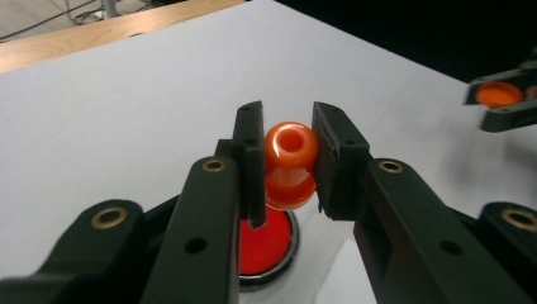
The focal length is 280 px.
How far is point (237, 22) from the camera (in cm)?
40.8
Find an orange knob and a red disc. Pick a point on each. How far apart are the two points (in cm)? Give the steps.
Orange knob: at (291, 146), depth ≈ 10.1 cm
Red disc: at (265, 242), depth ≈ 16.9 cm
Offset in the image plane ≈ 5.9 cm
Depth offset = 16.9 − 10.1 = 6.8 cm
Total distance = √(offset in the image plane² + depth offset²) = √(5.9² + 6.8²) = 9.0 cm
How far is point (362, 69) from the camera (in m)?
0.37
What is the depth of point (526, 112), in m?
0.20
